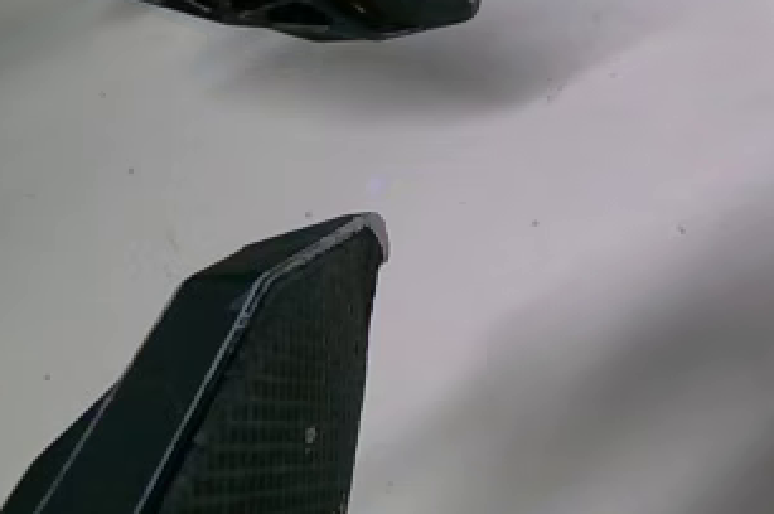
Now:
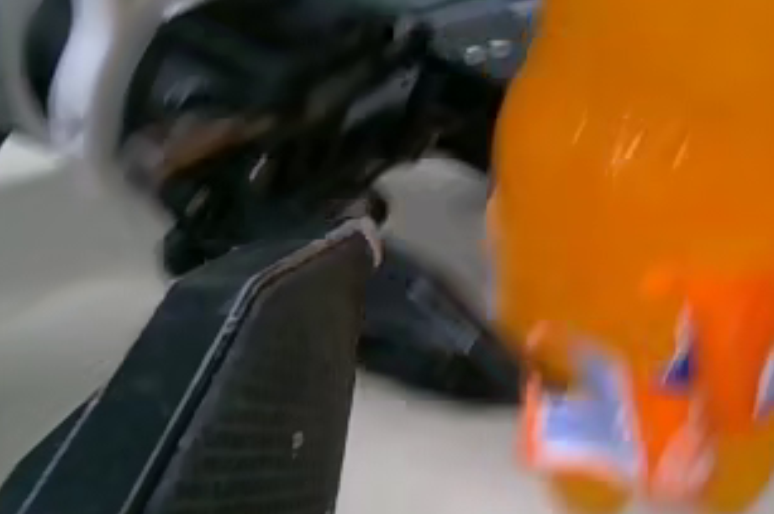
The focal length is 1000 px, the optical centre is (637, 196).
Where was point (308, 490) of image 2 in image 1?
on the gripper
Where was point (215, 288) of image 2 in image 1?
on the gripper
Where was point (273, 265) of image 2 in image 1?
on the gripper
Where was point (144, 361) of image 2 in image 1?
on the gripper
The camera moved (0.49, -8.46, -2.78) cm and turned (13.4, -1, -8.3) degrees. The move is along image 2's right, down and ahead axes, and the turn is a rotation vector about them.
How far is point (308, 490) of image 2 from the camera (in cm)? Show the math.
Same point in image 1: it moves with the camera, so can't triangulate
Depth by eye: about 8.1 cm
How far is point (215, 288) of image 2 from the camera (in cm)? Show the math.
Same point in image 1: it moves with the camera, so can't triangulate
Depth by eye: about 7.5 cm
